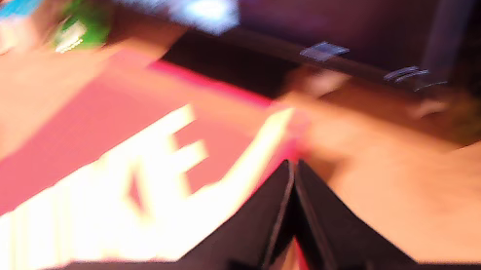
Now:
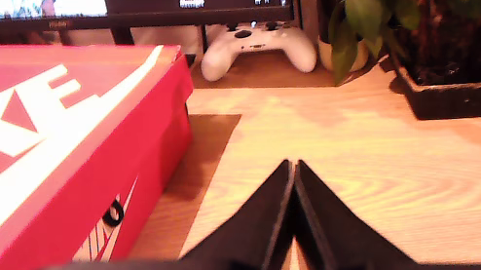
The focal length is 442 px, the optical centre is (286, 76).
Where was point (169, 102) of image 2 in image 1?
hidden
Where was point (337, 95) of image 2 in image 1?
[458, 164]
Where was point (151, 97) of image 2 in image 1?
hidden
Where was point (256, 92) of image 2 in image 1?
[369, 125]
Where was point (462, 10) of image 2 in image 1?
out of view
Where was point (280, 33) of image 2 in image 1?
hidden
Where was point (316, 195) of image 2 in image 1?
on the gripper
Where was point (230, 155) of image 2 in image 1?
hidden
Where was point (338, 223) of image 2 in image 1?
on the gripper
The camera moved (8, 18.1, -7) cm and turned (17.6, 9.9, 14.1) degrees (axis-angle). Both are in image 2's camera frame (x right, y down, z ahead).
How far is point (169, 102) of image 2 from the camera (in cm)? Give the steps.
Same point in image 1: hidden, so can't triangulate
Estimated depth ≈ 40.6 cm
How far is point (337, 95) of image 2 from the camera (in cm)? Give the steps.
Same point in image 1: (458, 164)
Lens distortion: small
With the camera's turn undone = (458, 164) rotated by (-17.6, -9.9, -14.1) degrees = (421, 269)
Shift in y = 269 − 95 = 174 px
Pixels from centre = 269 − 76 = 193 px
Depth = (focal length × move down − pixels from centre × move ahead) / shift = (442 × 18.1 − 193 × (-7)) / 174 = (8000.2 − (-1351)) / 174 = 9351.2 / 174 = 53.7 cm
